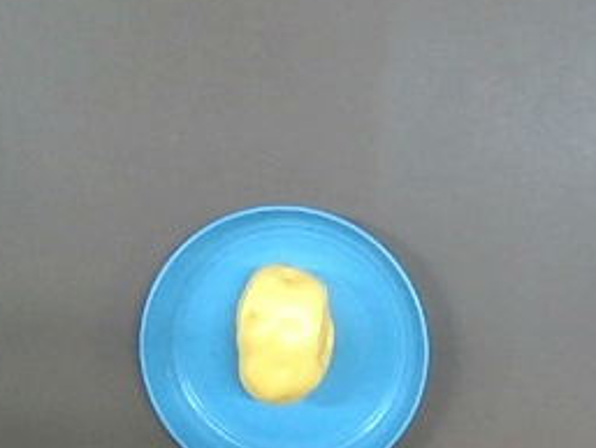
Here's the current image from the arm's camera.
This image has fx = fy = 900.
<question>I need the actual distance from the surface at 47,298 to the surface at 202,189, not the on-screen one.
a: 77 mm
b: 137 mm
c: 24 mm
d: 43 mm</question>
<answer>b</answer>
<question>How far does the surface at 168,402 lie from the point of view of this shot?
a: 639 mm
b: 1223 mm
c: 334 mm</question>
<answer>a</answer>
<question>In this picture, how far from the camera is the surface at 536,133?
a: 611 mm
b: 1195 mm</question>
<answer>a</answer>
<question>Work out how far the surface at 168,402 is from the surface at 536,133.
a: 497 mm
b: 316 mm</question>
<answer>b</answer>
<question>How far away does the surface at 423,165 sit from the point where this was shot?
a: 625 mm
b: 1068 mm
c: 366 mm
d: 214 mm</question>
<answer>a</answer>
